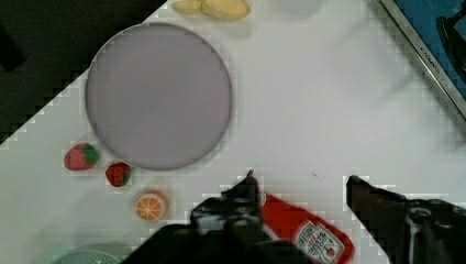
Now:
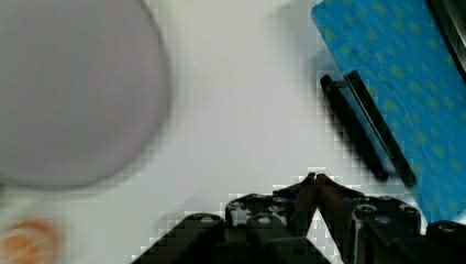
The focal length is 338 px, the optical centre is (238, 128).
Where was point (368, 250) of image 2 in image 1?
on the gripper
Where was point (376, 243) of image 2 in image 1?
on the gripper
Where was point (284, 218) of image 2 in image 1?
on the gripper
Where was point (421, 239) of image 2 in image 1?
on the gripper
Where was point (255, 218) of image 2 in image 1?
on the gripper
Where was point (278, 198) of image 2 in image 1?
on the gripper
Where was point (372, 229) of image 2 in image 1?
on the gripper
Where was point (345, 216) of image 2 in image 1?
on the gripper
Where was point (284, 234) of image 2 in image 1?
on the gripper
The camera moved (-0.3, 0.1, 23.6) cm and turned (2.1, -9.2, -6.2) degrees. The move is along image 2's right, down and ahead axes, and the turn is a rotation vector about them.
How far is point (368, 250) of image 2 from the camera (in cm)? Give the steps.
Same point in image 1: it moves with the camera, so can't triangulate
Depth: about 10.8 cm
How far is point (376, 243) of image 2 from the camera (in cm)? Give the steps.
Same point in image 1: it moves with the camera, so can't triangulate
Depth: about 10.4 cm
